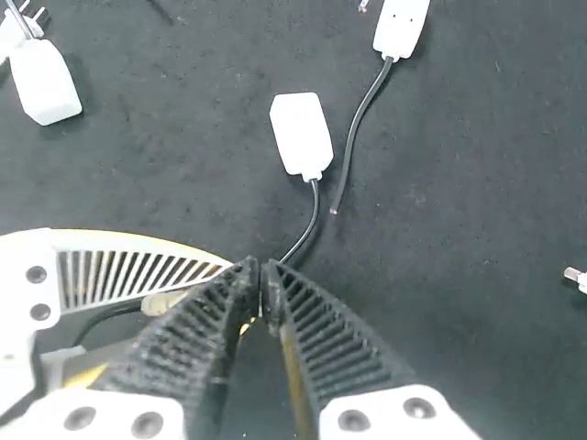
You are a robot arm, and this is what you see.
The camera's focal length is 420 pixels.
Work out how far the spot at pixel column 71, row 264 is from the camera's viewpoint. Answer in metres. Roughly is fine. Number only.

0.12

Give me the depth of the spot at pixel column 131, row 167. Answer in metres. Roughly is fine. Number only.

0.27

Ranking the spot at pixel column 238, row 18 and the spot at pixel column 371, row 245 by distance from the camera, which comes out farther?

spot at pixel column 238, row 18

